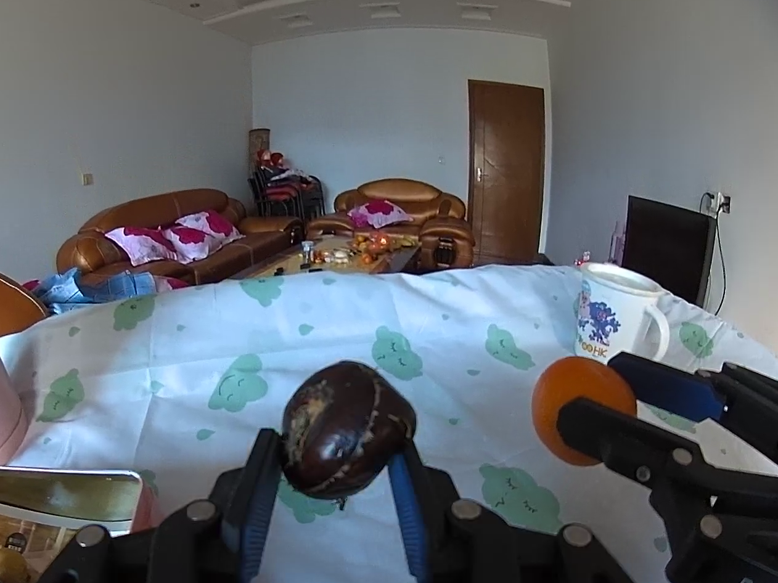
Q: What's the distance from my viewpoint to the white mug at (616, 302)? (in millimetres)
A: 285mm.
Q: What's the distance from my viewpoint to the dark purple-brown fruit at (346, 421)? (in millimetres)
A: 100mm.
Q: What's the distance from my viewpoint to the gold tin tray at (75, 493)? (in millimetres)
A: 157mm.
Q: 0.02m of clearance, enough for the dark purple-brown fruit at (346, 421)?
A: No.
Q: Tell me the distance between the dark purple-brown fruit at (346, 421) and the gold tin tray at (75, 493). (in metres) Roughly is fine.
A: 0.17m.
